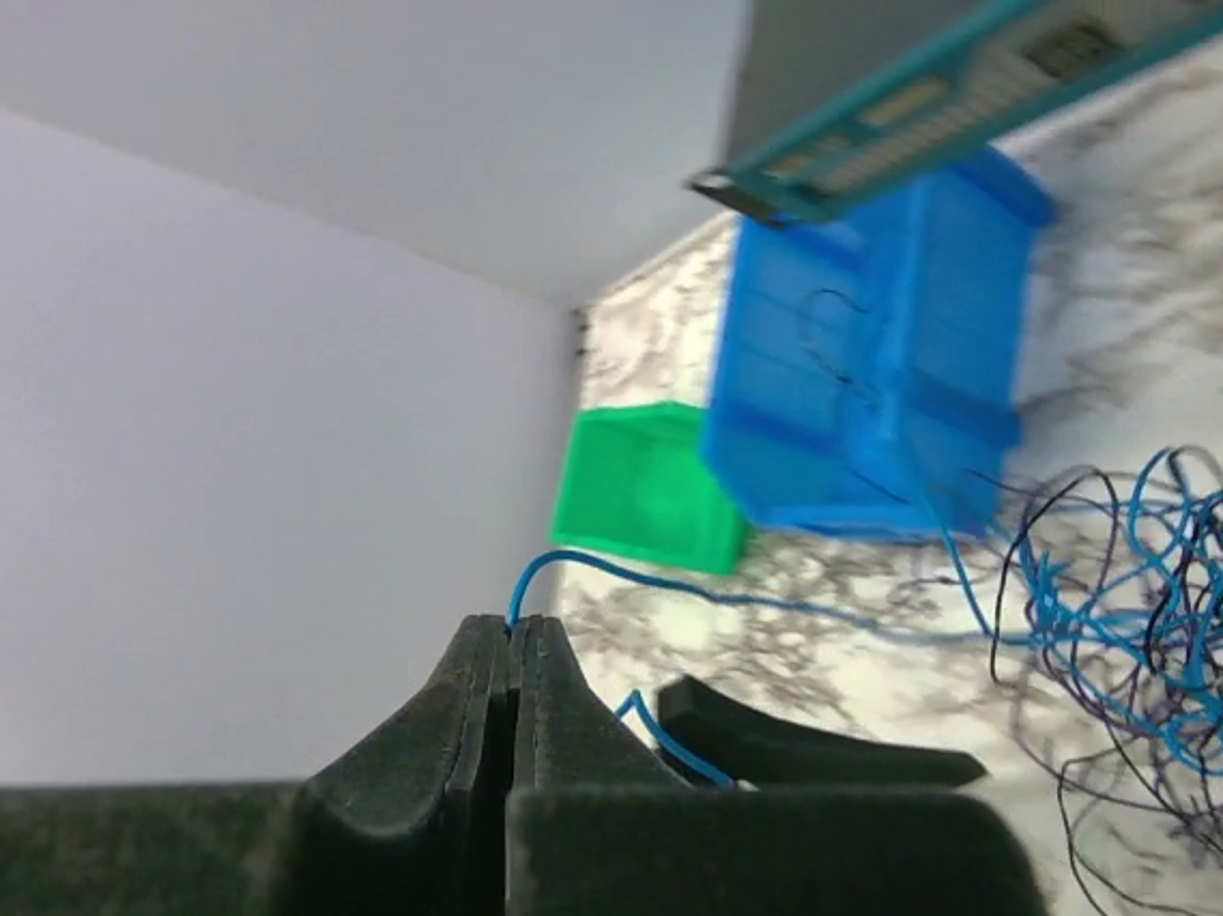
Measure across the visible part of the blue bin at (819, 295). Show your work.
Real size ~ 17.1 cm
Edge pixels: (726, 315), (1013, 359)
Apparent size = sqrt((1013 - 726)**2 + (359 - 315)**2) = 290 px
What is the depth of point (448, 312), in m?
0.911
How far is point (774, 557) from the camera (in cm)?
62.3
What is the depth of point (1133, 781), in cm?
39.6
